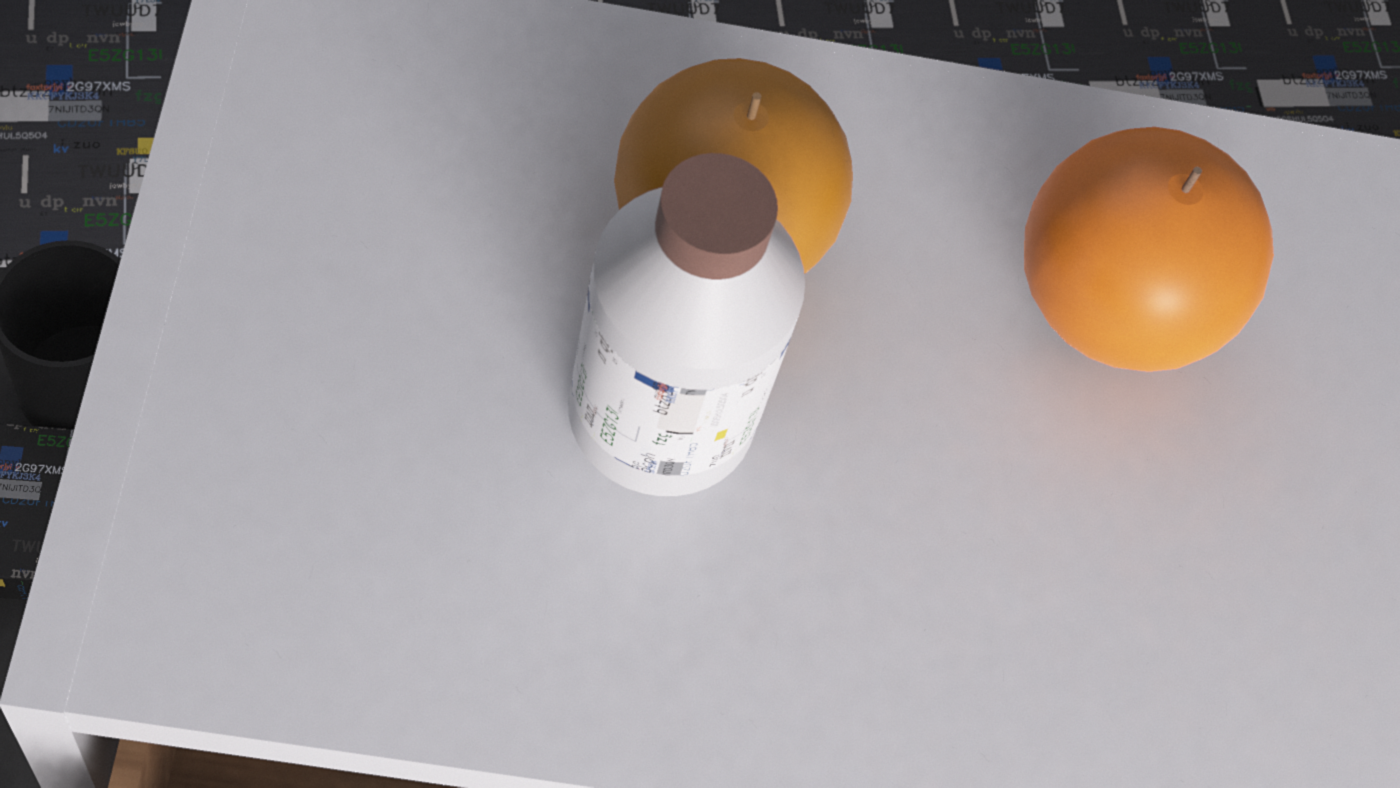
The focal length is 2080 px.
If you stretched a string from the bottle at (684, 328) straight to point (926, 439), how long would it be, in cm?

~12.7 cm

Estimate the distance that separates point (1032, 297) and point (956, 311). Use cm.

~2.6 cm

For this image, determine the depth of the bottle at (684, 328). Use cm.

~53.9 cm

closer one? point (1032, 297) / point (17, 248)

point (1032, 297)

Need the closer of point (327, 647) and point (709, 27) to the camera.

point (327, 647)

What distance separates point (926, 439) from the camera, in cm?

~63.8 cm

Range to point (956, 311), in cm?

~66.1 cm

